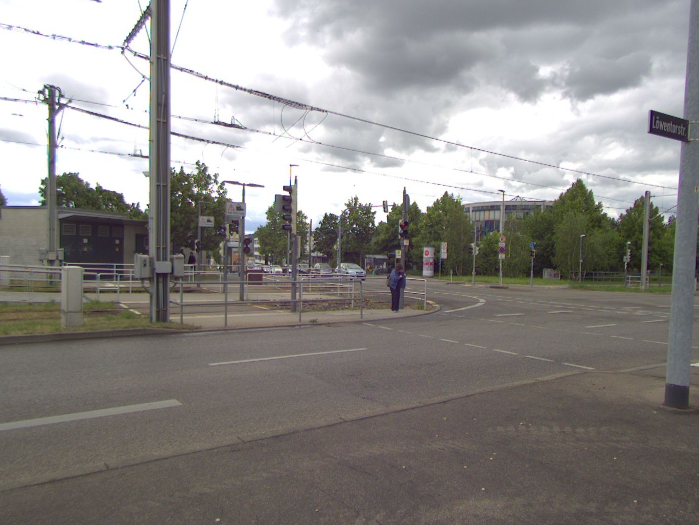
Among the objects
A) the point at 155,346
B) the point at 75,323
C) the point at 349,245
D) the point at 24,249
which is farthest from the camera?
the point at 349,245

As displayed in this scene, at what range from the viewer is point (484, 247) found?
2802 inches

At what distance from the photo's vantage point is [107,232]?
29.7 meters

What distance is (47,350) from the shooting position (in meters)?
7.57

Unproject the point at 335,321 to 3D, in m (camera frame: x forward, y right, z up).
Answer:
(12.23, -0.36, -1.38)

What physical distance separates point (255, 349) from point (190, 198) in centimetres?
2441

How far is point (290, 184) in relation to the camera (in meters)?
14.8

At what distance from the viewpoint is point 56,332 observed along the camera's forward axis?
347 inches

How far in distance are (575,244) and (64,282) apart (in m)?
55.5

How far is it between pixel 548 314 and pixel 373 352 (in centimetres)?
940

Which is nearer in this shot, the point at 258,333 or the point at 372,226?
the point at 258,333

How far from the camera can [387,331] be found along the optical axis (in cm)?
1065

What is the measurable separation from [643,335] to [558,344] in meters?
2.90

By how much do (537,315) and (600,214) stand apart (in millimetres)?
58297

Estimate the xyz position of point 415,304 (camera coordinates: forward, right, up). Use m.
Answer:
(17.48, 2.26, -1.39)

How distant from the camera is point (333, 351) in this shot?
27.2 feet

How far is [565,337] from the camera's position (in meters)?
10.6

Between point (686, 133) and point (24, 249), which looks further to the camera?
point (24, 249)

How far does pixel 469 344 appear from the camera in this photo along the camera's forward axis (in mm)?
9394

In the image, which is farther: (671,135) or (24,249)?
(24,249)

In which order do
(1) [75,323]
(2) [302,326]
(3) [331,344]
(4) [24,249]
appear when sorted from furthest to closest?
(4) [24,249], (2) [302,326], (1) [75,323], (3) [331,344]

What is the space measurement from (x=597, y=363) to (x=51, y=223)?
861 inches

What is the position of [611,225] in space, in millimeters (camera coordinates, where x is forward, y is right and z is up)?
(67992, 34111, 4617)
